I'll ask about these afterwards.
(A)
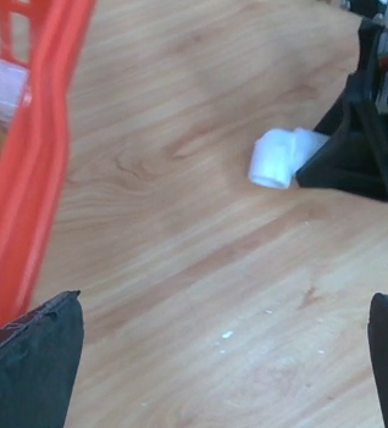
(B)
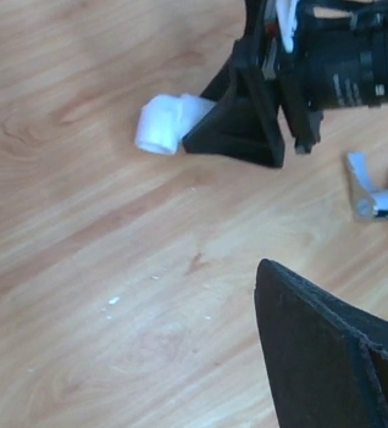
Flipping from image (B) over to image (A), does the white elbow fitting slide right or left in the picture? Right
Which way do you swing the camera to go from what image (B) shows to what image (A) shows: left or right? Left
